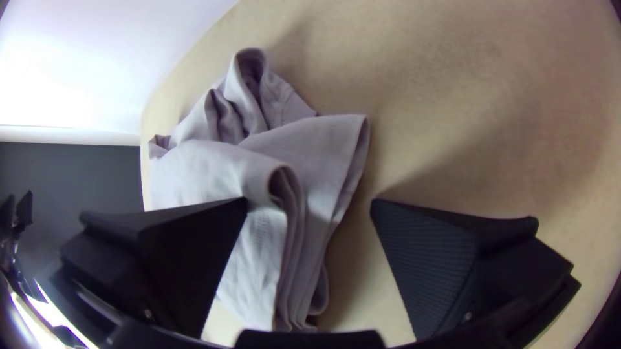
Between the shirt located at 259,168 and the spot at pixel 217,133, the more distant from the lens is the spot at pixel 217,133.
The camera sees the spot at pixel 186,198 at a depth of 14.4cm.
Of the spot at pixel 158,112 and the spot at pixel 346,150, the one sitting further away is the spot at pixel 158,112.
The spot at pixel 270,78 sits 14.0cm from the camera.
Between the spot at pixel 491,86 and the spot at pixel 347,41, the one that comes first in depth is the spot at pixel 491,86.
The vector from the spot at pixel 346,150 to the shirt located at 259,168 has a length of 4.3cm.
